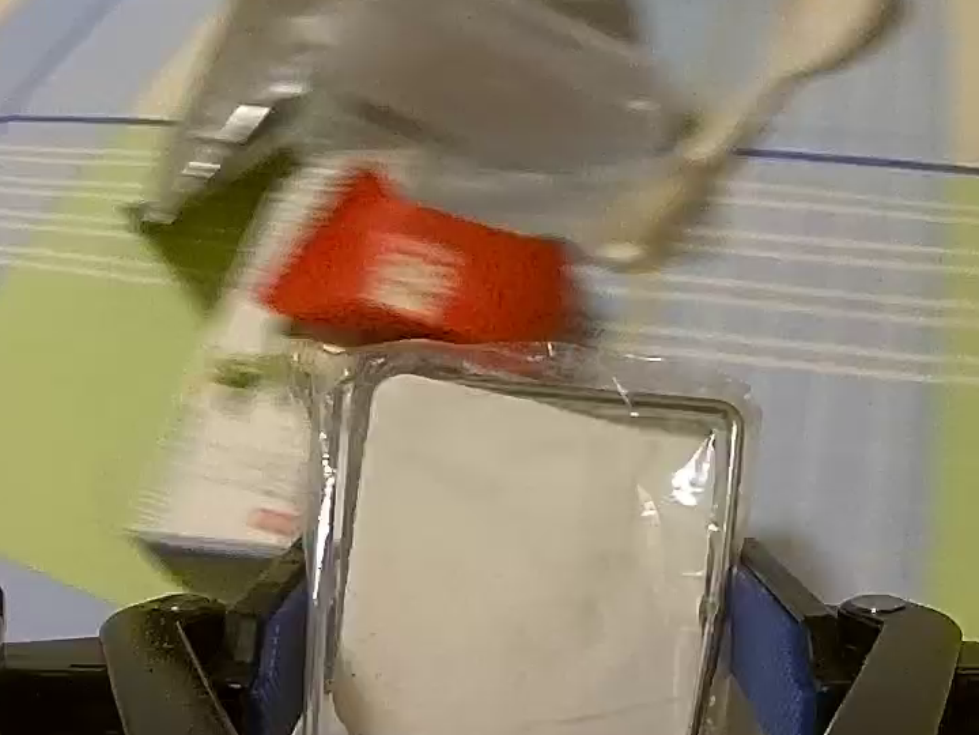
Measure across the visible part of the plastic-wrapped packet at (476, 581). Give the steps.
Actual size ≈ 4.9 cm
Opposite edges: (310, 571), (724, 597)
Size in pixels = √((724 − 310)² + (597 − 571)²) = 415 px
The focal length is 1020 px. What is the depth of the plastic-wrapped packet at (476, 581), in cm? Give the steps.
Distance from the camera = focal length × actual size ÷ size in pixels = 1020 × 4.9 ÷ 415 = 12.0 cm
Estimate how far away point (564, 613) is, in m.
0.113
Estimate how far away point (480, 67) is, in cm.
25.5
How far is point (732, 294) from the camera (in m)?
0.246
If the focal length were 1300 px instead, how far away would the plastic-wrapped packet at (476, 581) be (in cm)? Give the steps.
Distance from the camera = focal length × actual size ÷ size in pixels = 1300 × 4.9 ÷ 415 = 15.3 cm
